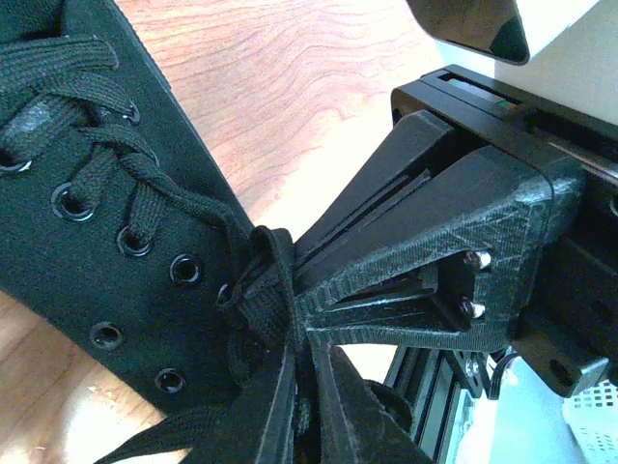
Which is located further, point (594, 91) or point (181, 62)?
point (181, 62)

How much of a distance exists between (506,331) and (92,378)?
5.19 inches

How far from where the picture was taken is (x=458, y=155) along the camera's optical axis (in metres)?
0.104

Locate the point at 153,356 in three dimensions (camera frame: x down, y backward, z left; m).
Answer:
(0.032, -0.099, 0.040)

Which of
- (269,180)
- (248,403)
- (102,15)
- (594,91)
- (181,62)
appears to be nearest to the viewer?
(248,403)

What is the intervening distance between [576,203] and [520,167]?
1.4 cm

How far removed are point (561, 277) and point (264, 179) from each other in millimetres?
145

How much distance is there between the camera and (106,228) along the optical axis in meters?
0.093

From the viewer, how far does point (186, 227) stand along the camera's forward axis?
4.08 inches

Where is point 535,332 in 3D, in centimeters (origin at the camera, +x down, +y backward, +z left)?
(2.7, -10.5, -6.4)

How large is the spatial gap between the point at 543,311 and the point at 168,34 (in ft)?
0.620

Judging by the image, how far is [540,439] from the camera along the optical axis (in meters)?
0.466

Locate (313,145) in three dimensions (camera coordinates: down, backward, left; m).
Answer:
(-0.057, -0.243, -0.005)

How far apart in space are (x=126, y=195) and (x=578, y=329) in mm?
123

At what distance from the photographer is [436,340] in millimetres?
113

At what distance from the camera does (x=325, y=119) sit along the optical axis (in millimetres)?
261

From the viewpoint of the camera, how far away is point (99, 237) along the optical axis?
0.302 feet

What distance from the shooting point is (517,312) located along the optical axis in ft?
0.347

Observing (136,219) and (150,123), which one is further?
(150,123)

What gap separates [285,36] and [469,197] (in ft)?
0.685

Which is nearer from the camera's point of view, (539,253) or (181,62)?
(539,253)

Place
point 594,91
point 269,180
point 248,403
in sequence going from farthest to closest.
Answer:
point 269,180 > point 594,91 > point 248,403

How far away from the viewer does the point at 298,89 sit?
24.5 centimetres
